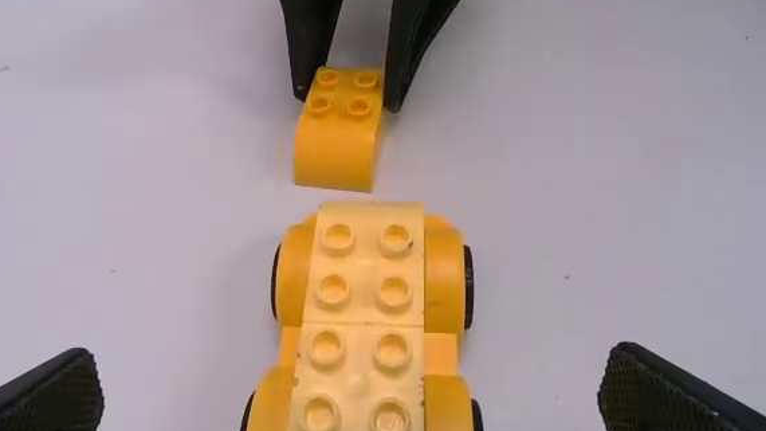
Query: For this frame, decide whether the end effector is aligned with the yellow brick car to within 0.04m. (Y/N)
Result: Y
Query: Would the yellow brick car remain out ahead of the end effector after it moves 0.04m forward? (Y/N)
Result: N
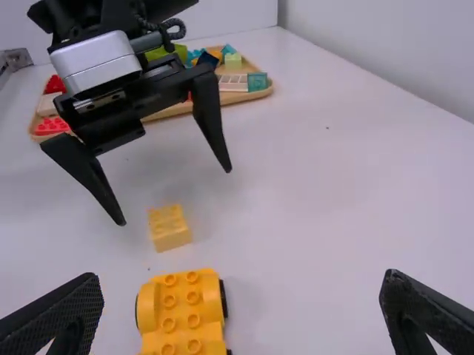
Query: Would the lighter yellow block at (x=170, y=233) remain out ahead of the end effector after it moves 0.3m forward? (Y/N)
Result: N
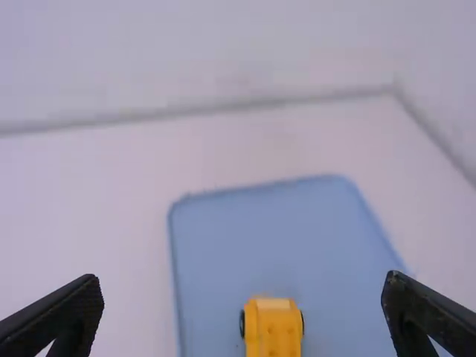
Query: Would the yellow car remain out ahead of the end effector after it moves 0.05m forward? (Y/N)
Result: Y
